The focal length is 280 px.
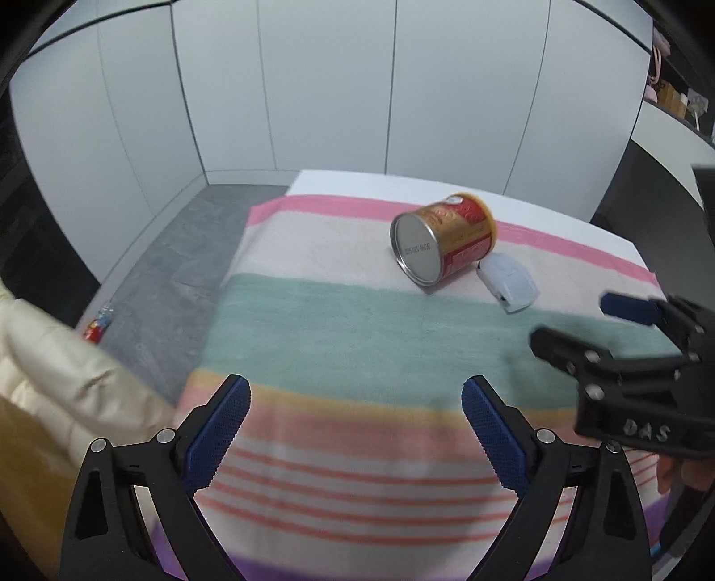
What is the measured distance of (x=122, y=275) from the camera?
0.787 meters

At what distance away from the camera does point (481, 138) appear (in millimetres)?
739

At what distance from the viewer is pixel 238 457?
0.410ft

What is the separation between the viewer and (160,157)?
31.66 inches

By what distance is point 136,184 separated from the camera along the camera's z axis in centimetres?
73.1

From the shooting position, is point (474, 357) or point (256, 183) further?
point (256, 183)

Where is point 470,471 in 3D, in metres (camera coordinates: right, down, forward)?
(0.065, 0.095, 0.123)

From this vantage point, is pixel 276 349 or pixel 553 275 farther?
pixel 553 275

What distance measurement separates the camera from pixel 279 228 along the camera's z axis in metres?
0.237

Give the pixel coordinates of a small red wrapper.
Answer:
(96, 328)

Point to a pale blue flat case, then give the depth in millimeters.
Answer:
[510,281], 189 millimeters

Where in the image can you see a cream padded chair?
[58,384]

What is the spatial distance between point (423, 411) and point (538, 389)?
0.280ft

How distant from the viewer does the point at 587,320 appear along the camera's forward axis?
18.2 centimetres

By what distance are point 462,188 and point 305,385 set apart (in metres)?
0.277

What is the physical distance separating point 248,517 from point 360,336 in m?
0.131

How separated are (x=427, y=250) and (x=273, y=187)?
3.694 feet

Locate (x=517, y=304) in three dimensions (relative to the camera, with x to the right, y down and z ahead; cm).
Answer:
(12.2, 0.2, 18.0)

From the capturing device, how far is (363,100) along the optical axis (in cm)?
74.3

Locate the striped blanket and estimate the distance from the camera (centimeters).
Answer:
[339, 330], 17.6 centimeters

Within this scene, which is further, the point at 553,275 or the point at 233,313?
the point at 553,275
